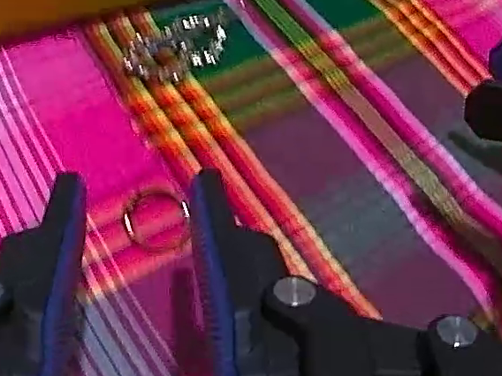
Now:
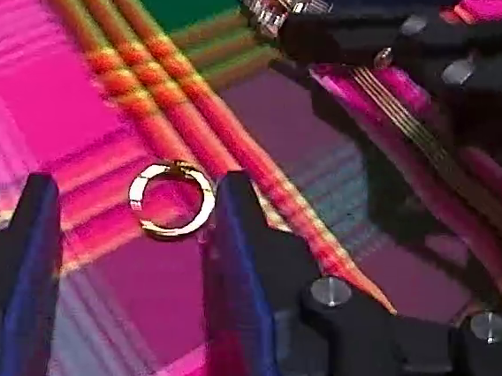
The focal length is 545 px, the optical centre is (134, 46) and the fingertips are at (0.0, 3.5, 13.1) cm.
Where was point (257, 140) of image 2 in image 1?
[276, 179]
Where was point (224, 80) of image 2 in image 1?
[249, 124]
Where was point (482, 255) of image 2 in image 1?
[475, 286]
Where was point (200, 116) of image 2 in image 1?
[225, 156]
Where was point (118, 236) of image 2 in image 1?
[149, 261]
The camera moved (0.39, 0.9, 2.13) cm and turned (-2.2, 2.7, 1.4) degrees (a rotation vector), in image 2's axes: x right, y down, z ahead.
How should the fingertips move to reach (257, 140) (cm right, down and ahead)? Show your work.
Same point in image 1: (276, 179)
Lens distortion: too large to triangulate
Estimated depth ≈ 16.2 cm
Right of the camera ≈ 3.8 cm
Down from the camera ≈ 2.9 cm
From the fingertips = (right, down, depth) − fingertips = (3.8, 2.9, 16.2) − (0.0, 3.5, 13.1) = (3.8, -0.6, 3.1) cm
Between the fingers? no
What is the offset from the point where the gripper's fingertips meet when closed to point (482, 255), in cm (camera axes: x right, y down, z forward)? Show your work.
Same point in image 1: (475, 286)
Lens distortion: too large to triangulate
Estimated depth ≈ 13.7 cm
Right of the camera ≈ 11.0 cm
Down from the camera ≈ 6.6 cm
From the fingertips = (right, down, depth) − fingertips = (11.0, 6.6, 13.7) − (0.0, 3.5, 13.1) = (11.0, 3.1, 0.6) cm
Between the fingers? no
